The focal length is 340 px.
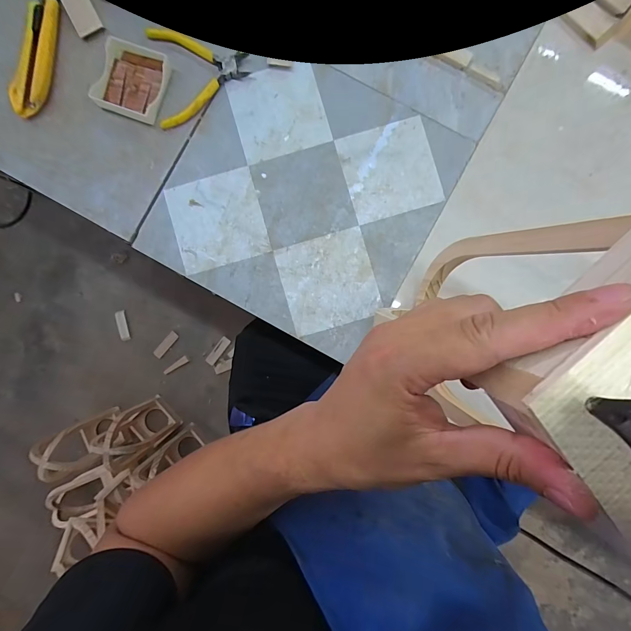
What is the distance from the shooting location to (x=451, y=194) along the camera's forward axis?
0.393m

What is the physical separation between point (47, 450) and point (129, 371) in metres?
0.329

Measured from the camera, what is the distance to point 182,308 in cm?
108.3

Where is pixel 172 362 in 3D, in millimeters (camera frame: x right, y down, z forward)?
(-457, 152, 1081)

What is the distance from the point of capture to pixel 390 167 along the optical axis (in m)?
0.396

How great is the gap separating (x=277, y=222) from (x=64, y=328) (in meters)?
1.013

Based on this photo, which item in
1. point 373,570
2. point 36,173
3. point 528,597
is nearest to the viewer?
point 373,570

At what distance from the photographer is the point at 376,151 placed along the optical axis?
0.397 m

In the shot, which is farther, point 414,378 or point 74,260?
point 74,260

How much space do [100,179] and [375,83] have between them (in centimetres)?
34.2

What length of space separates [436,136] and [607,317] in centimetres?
34.9

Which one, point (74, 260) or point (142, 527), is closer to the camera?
point (142, 527)

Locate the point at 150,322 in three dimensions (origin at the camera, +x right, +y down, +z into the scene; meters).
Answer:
(-0.540, 0.021, 1.105)

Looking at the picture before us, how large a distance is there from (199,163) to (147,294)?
80.8cm

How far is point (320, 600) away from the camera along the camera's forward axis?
0.196 m

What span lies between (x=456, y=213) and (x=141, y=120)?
37.7 centimetres

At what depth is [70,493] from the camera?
102.0 centimetres

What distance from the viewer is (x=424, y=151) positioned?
0.396 metres

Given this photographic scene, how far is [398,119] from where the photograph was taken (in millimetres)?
398

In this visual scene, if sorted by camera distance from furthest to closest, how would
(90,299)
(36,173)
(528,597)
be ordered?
(90,299) > (36,173) > (528,597)

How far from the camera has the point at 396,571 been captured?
0.736 feet

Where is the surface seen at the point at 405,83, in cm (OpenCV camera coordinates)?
(10.5, -27.2, 39.6)

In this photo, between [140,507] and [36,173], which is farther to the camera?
[36,173]
